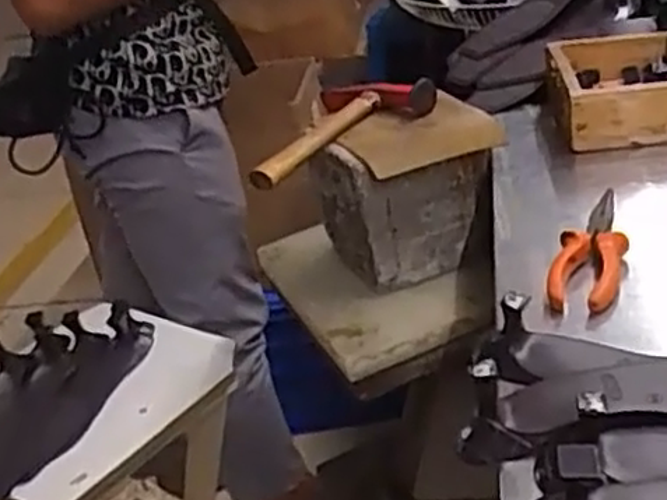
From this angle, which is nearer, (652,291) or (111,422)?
(652,291)

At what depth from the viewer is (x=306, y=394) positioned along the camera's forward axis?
1771 millimetres

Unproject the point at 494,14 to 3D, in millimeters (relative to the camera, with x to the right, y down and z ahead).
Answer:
(218, -320, 1195)

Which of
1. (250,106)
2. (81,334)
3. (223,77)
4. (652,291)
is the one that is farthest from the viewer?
(250,106)

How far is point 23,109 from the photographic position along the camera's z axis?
1.256m

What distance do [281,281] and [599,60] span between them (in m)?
0.439

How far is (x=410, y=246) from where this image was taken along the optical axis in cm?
91.8

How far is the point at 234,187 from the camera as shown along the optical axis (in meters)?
1.306

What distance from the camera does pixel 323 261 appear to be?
103.1cm

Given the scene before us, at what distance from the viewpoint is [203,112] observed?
49.09 inches

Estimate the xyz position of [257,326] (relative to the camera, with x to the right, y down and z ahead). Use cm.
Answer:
(-11.4, 11.6, 140.8)

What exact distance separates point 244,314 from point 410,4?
1.725 feet

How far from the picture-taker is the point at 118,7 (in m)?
1.196

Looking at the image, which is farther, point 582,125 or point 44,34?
point 44,34

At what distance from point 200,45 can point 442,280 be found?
0.544 meters

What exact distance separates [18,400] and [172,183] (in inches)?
13.37

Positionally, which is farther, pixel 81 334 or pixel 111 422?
pixel 81 334

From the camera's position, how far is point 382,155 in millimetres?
885

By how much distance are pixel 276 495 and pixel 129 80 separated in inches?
29.10

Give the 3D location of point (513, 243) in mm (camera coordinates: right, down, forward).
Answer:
(171, -6, 847)

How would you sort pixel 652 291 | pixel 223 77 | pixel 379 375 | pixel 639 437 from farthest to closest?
pixel 223 77 → pixel 379 375 → pixel 652 291 → pixel 639 437

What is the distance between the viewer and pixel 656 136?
86.4 centimetres

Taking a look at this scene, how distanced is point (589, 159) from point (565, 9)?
307mm
